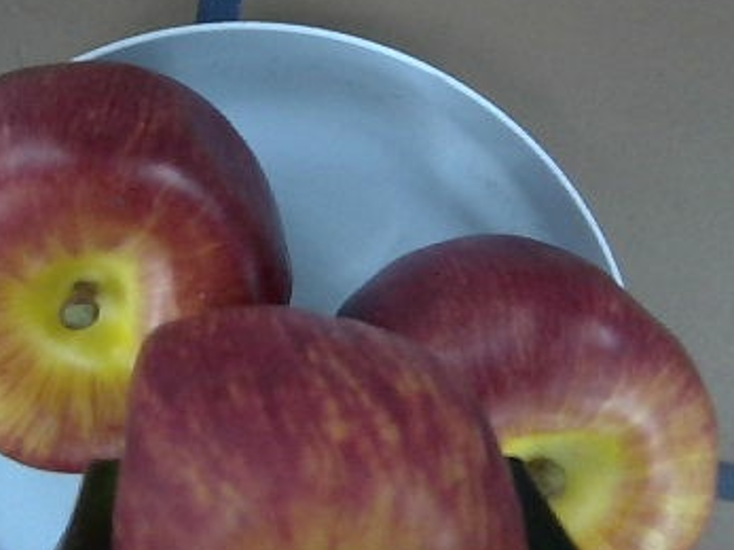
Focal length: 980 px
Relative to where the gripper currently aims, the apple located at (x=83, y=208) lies four centimetres to the left and five centimetres up.
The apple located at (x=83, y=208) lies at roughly sixteen centimetres from the camera.
